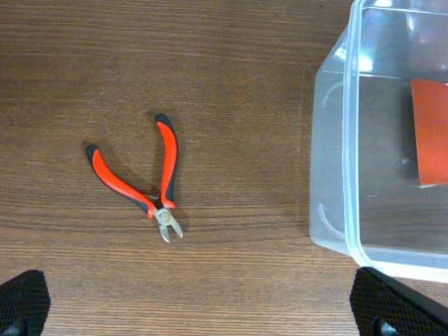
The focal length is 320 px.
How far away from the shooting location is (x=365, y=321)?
0.298 feet

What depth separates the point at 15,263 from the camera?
10.13 inches

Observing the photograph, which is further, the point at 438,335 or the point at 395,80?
the point at 395,80

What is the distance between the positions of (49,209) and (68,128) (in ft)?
0.243

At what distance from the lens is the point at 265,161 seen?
29.3 centimetres

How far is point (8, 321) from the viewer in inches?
2.86

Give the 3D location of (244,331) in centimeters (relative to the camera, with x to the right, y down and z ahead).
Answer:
(1.6, 13.5, 26.5)

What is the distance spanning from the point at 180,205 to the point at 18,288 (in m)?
0.203

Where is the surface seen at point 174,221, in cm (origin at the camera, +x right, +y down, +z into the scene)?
(-4.2, 4.5, 27.1)

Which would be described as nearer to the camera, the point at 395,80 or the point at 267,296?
the point at 267,296

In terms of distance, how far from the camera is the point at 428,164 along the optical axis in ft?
1.000

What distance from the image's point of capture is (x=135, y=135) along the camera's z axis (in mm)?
287

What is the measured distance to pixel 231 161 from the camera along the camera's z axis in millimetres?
290

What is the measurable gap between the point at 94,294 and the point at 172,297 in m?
0.065

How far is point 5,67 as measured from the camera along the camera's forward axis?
28.8cm

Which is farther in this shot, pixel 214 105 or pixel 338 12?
pixel 338 12

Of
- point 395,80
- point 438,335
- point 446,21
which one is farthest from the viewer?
point 395,80

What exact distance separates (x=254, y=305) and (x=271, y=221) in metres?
0.072

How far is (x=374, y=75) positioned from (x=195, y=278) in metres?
0.251

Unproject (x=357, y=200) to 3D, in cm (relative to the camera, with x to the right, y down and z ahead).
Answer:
(7.7, 1.9, 19.1)

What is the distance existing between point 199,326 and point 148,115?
18.8 cm

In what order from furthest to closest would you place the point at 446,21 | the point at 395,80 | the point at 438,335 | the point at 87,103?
the point at 395,80, the point at 87,103, the point at 446,21, the point at 438,335

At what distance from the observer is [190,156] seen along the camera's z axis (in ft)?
0.945
